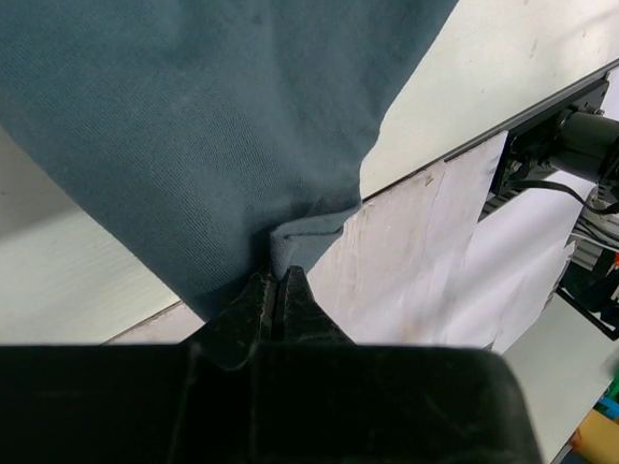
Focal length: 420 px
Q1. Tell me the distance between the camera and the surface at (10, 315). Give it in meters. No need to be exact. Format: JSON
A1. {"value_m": 0.17}

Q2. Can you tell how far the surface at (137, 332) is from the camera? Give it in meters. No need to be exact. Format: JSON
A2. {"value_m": 0.22}

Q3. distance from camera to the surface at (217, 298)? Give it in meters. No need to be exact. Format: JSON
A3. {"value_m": 0.15}

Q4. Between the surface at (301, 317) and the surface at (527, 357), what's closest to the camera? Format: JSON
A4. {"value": "surface at (301, 317)"}

